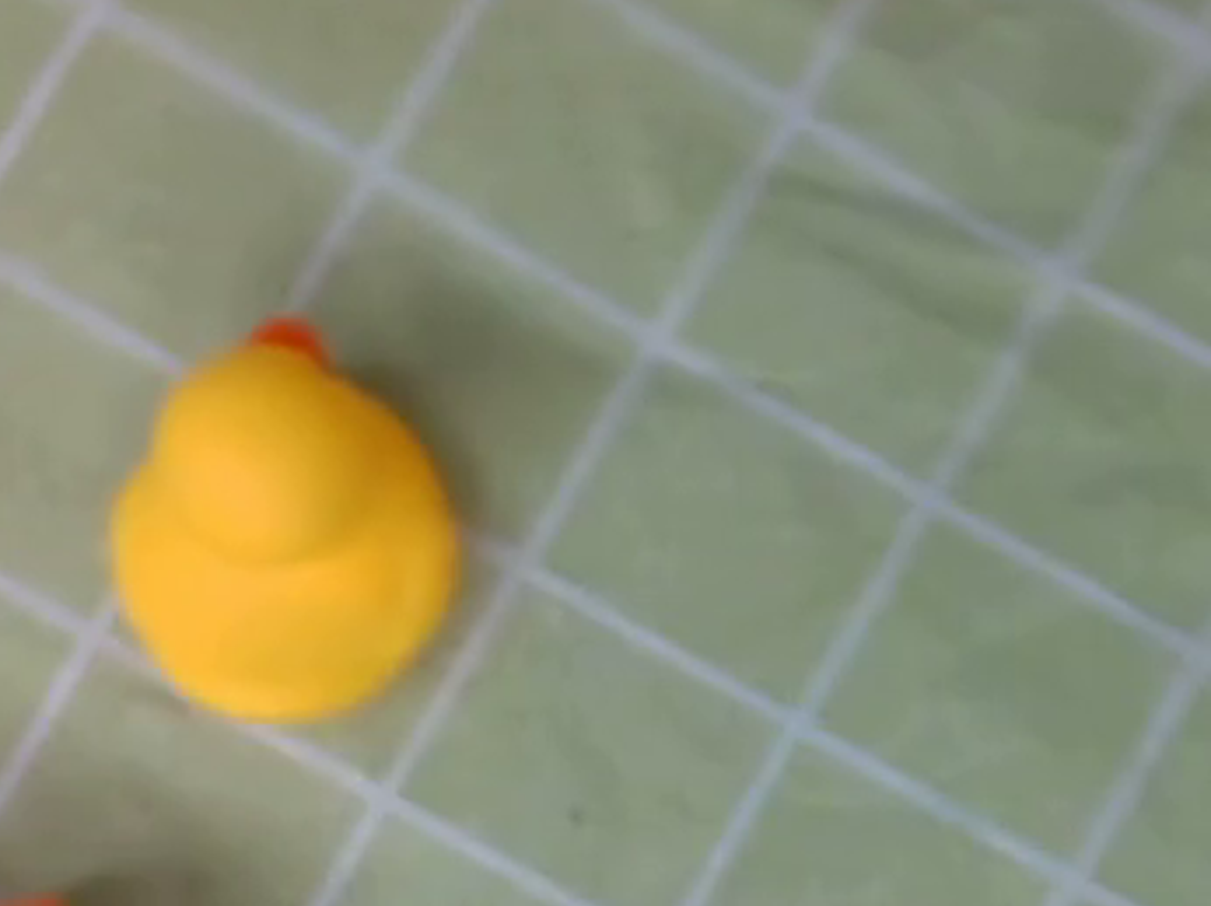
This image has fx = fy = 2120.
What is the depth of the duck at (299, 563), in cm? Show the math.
Actual size ≈ 4.9 cm
Edge pixels: (157, 421), (405, 669)
Size in the image = √((405 − 157)² + (669 − 421)²) = 351 px
Distance = focal length × actual size / size in the image = 2120 × 4.9 / 351 = 29.6 cm
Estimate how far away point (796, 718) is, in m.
0.328
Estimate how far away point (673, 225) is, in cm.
33.0
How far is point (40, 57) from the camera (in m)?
0.325
